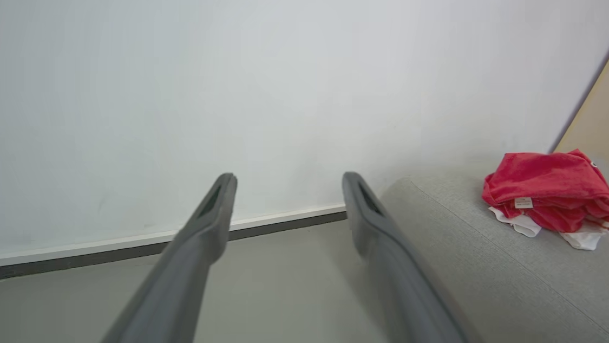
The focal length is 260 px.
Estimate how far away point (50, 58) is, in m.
0.423
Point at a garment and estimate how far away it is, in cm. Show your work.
Location: (548, 185)
Edge pixels: (551, 154), (555, 231)
Apparent size = sqrt((555 - 551)^2 + (231 - 154)^2) = 77 px
Actual size: about 13.0 cm
Distance from the camera = focal length * actual size / apparent size = 260 * 13.0 / 77 = 43.9 cm
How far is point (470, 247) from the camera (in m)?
0.456
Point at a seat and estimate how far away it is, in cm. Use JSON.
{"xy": [455, 246], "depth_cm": 47.4}
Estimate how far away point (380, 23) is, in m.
0.628
